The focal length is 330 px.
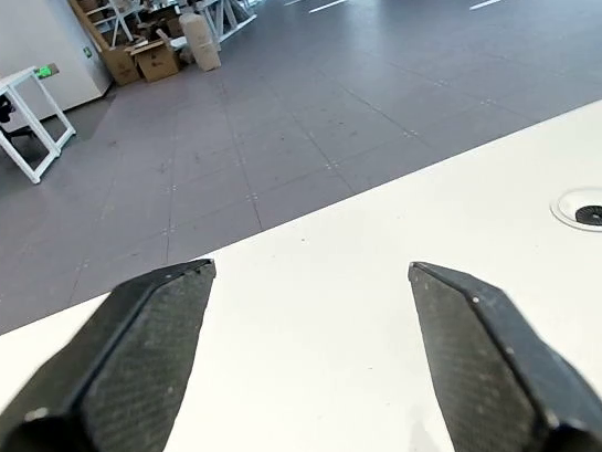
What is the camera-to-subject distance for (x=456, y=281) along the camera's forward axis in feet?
0.238

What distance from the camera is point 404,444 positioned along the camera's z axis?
0.187 meters

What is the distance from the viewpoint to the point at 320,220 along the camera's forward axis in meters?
0.376

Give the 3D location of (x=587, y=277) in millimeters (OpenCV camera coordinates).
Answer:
(213, 38, 236)

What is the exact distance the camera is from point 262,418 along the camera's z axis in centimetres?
22.3

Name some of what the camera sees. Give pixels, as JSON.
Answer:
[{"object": "round cable port", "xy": [594, 208]}, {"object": "pale wall", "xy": [10, 17]}, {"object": "white desk", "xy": [10, 85]}]

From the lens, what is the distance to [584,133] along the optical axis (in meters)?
0.369

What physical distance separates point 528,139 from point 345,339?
32.7 cm

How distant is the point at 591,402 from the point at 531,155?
0.397 meters

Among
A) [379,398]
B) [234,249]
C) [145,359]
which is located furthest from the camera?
[234,249]

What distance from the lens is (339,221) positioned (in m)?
0.366

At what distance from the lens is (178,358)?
0.076m

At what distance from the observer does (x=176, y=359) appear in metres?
0.075

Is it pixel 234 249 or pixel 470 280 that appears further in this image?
pixel 234 249

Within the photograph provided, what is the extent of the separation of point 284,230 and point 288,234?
12mm

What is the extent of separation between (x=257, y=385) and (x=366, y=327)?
93 millimetres

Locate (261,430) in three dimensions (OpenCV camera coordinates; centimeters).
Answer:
(-2.7, 13.8, 21.7)
